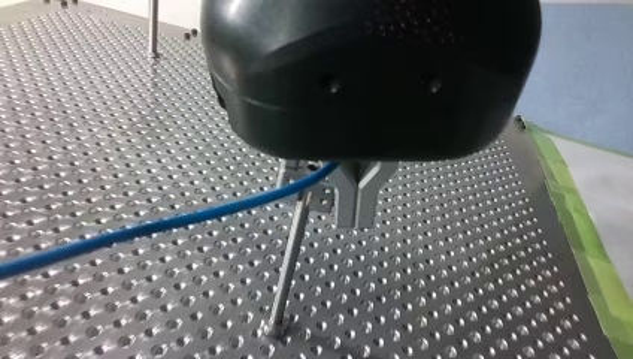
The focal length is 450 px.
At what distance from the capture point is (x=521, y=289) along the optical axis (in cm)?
38.9

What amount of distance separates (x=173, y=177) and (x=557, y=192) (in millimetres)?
451

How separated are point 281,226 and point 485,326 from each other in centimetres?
17.9

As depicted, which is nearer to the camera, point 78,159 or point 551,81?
point 78,159

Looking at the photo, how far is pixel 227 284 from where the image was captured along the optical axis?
1.051ft

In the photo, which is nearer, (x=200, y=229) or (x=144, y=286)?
(x=144, y=286)

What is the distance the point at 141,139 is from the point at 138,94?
10.7 cm

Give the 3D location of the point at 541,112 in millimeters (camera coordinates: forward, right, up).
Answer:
(801, 386, 142)

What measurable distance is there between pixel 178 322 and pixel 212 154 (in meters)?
0.21

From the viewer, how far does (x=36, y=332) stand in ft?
0.85

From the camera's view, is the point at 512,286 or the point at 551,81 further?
the point at 551,81

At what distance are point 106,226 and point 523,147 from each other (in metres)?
0.56

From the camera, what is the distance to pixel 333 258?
14.43 inches

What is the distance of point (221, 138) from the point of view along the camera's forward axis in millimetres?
492

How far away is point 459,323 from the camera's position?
34.1 cm

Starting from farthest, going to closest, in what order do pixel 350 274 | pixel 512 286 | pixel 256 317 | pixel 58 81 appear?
pixel 58 81 > pixel 512 286 > pixel 350 274 > pixel 256 317

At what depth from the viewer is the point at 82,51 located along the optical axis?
23.74 inches

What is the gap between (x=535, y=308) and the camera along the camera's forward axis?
1.209 ft

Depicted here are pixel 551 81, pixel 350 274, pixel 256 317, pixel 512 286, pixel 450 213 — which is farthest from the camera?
pixel 551 81

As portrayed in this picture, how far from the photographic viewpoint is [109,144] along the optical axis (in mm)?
434

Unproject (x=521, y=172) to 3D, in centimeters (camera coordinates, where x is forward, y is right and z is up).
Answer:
(58.7, 25.8, 2.7)

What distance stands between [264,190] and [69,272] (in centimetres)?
17.8

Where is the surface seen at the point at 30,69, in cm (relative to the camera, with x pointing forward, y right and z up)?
(52.9, -33.9, 14.4)
